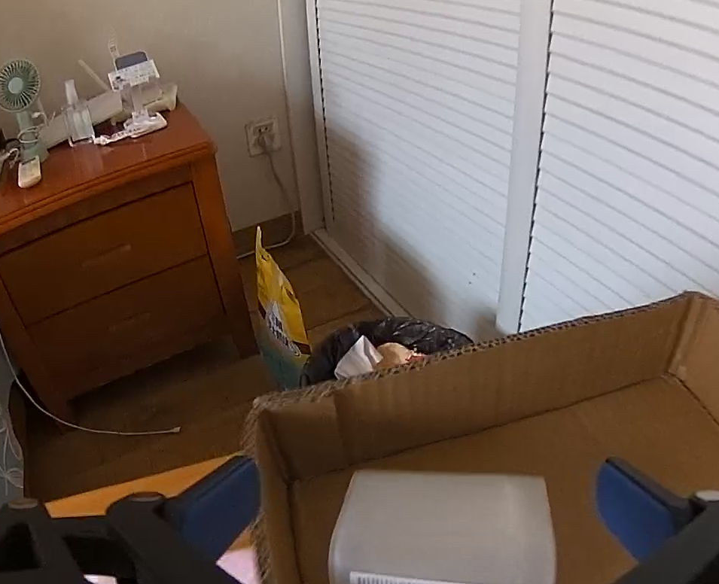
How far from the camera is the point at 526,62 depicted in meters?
0.604

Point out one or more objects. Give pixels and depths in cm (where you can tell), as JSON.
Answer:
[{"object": "white plastic container", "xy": [443, 541], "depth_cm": 18.9}, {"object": "cardboard box", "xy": [511, 375], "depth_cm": 26.9}, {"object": "black bin", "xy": [391, 345]}]

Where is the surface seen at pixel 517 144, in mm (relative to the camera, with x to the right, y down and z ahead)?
(195, -189, 673)

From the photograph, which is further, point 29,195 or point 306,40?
point 306,40

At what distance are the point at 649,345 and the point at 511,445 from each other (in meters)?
0.098

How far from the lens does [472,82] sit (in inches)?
29.28

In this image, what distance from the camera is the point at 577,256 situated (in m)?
0.647

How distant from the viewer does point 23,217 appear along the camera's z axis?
777mm

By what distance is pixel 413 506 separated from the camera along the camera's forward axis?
20.4 cm

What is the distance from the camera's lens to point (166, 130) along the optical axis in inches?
37.23

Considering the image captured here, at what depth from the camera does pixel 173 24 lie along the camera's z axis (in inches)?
43.04

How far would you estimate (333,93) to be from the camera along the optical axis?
47.68 inches

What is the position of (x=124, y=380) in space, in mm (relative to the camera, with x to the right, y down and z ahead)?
(-499, 177, 1101)

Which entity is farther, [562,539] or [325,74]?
[325,74]

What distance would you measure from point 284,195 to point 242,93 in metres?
0.305

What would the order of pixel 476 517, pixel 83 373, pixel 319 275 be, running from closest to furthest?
pixel 476 517 < pixel 83 373 < pixel 319 275

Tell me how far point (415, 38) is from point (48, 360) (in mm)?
851

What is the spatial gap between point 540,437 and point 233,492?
206 mm
